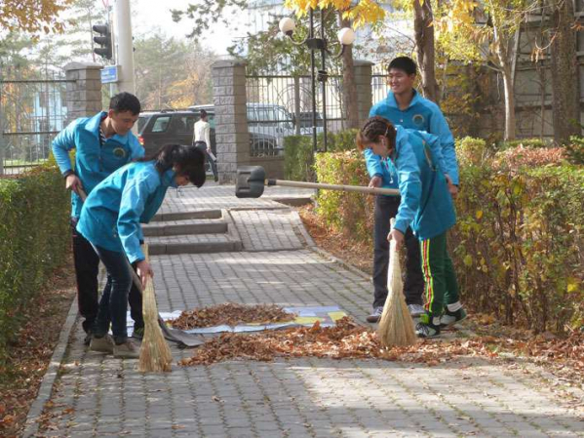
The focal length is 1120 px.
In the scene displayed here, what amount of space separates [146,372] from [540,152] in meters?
12.8

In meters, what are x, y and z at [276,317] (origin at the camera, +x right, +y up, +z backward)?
(-0.13, -0.80, -9.13)

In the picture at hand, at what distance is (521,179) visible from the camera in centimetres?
799

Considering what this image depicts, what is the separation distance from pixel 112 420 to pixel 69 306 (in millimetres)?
4898

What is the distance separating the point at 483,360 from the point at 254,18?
35.6 m

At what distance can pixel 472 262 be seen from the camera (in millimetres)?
9101

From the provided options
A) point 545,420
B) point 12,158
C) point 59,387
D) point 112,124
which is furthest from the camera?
point 12,158

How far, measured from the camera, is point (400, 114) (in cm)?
879

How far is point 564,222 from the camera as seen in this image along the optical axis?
7.35m

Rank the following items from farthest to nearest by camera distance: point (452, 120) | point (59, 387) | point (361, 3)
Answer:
1. point (452, 120)
2. point (361, 3)
3. point (59, 387)

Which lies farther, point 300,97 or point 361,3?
point 300,97

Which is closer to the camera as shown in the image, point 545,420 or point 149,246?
point 545,420

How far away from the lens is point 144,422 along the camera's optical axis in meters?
5.89

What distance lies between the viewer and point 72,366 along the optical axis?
7540 millimetres

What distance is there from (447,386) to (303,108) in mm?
22613

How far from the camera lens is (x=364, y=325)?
8.85 metres

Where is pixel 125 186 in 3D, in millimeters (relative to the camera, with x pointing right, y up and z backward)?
(-1072, 207, -7219)

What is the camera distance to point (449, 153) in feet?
28.1

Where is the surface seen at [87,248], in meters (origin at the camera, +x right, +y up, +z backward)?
(-1.54, -0.22, -8.44)

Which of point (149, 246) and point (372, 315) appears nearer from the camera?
point (372, 315)

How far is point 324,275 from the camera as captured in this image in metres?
12.6

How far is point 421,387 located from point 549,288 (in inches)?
66.0

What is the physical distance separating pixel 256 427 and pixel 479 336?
2.88 meters
